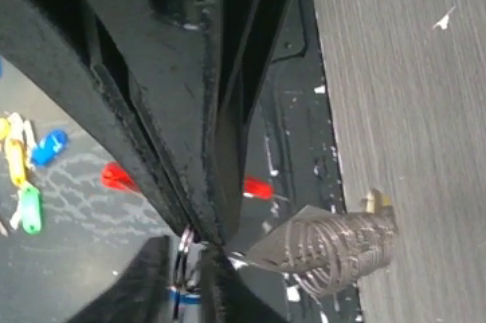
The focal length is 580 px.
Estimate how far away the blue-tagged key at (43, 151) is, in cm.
63.2
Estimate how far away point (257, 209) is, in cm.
52.0
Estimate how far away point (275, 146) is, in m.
0.516
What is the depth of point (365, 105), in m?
0.486
